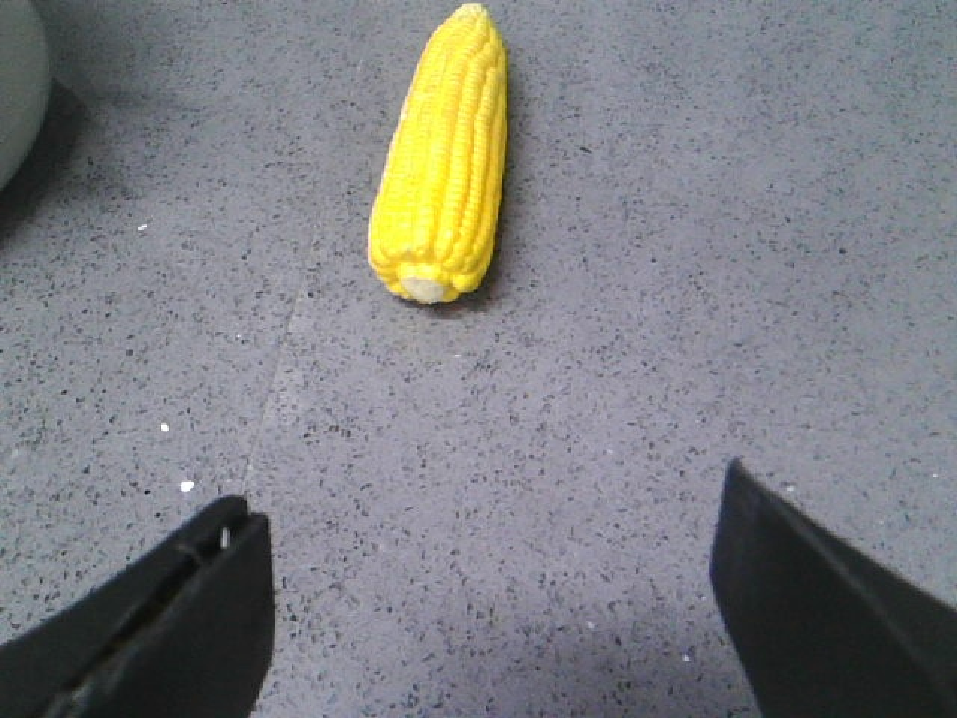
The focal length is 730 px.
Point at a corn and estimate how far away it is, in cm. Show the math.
Pixel: (434, 220)
Opposite edges: (391, 144), (502, 160)
Apparent size = sqrt((502 - 391)^2 + (160 - 144)^2) = 112 px
Real size ≈ 4.8 cm
Depth = focal length * real size / apparent size = 730 * 4.8 / 112 = 31.3 cm
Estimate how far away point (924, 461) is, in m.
0.275
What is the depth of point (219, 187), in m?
0.357
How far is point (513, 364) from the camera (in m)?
0.301
